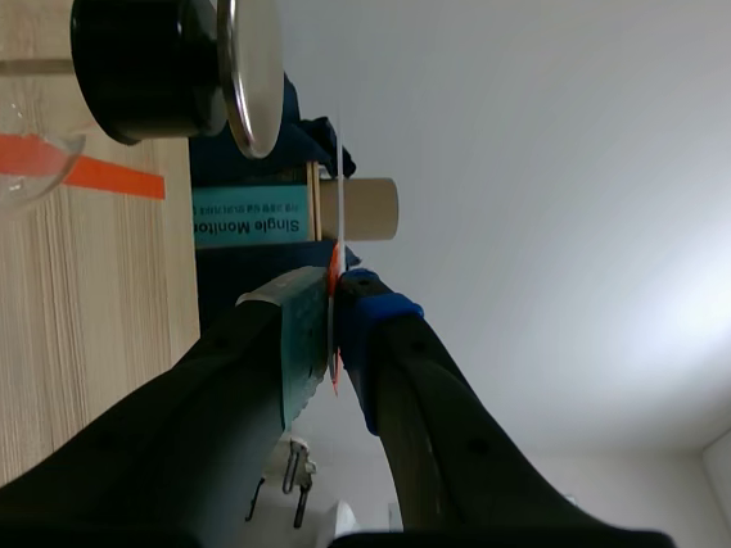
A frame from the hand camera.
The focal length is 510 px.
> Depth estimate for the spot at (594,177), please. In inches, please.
44.6
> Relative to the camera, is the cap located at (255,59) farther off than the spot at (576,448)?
No
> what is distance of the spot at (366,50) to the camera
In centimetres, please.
92.7
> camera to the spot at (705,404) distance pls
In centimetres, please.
200.4
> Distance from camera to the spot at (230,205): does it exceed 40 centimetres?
Yes
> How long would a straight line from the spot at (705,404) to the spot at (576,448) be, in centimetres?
61.5
